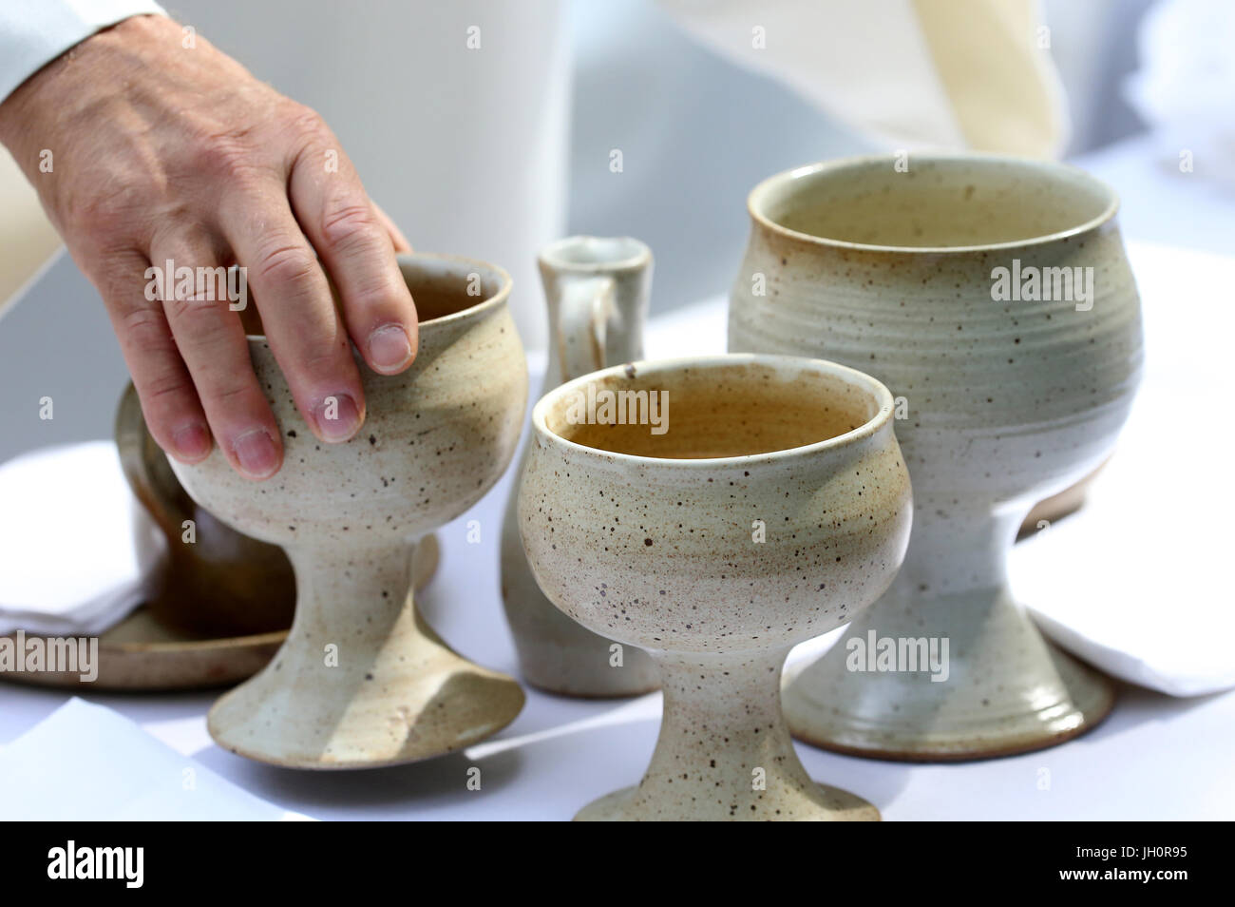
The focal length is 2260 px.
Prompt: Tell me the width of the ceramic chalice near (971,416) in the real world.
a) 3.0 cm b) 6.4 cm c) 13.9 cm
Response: c

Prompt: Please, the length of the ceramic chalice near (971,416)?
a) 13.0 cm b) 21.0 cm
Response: b

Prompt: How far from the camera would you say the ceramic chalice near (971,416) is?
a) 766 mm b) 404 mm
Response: a

